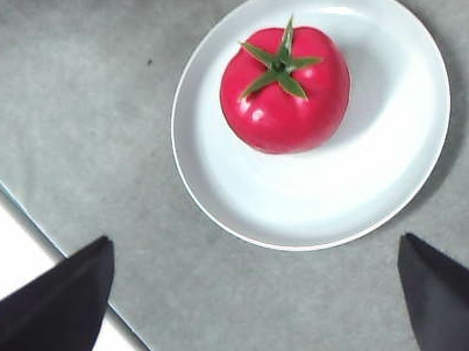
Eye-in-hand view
[request] If this photo were flipped top-to-bottom, on which side would the plate near 318,198 appear, right or left?
[reply] Right
[request] Suppose two grippers wait at opposite side edges of the image. Which one, right or left, has the shorter reach to the plate near 318,198?
[reply] Right
